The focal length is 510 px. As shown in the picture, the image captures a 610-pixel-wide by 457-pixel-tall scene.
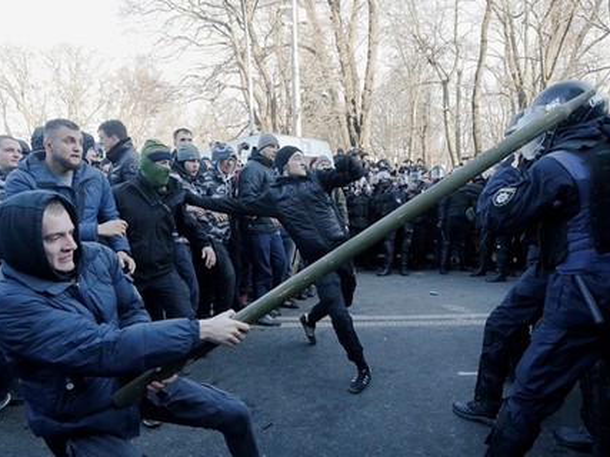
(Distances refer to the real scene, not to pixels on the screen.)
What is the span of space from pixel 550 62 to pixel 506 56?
268cm

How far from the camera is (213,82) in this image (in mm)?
23946

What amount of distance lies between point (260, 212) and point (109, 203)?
1177 mm

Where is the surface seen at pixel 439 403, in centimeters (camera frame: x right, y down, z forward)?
(94, 123, 350)

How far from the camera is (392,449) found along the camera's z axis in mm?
2951

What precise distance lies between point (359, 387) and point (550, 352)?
1792 millimetres

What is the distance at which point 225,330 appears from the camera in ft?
6.01

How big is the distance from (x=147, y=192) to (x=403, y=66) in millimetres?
25425

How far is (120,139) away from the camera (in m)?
5.12

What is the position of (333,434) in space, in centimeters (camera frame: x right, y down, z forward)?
(18, 129, 315)

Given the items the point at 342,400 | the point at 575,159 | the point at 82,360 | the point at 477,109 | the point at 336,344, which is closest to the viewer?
the point at 82,360

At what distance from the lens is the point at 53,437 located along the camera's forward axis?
2017mm

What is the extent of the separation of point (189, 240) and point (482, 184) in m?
5.82

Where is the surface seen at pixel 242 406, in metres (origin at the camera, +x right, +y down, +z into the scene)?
(-0.29, 0.83, 2.38)

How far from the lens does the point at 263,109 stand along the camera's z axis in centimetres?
2338

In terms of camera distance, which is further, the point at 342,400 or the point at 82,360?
the point at 342,400

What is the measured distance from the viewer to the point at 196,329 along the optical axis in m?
1.85

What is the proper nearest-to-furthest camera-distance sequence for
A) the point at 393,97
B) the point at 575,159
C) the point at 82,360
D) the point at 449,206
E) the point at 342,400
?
the point at 82,360 < the point at 575,159 < the point at 342,400 < the point at 449,206 < the point at 393,97

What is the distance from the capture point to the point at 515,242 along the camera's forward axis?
27.5 ft

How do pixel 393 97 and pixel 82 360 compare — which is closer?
pixel 82 360

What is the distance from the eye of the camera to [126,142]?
5.11 meters

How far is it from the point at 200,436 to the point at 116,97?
35.9 m

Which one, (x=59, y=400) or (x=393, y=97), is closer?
(x=59, y=400)
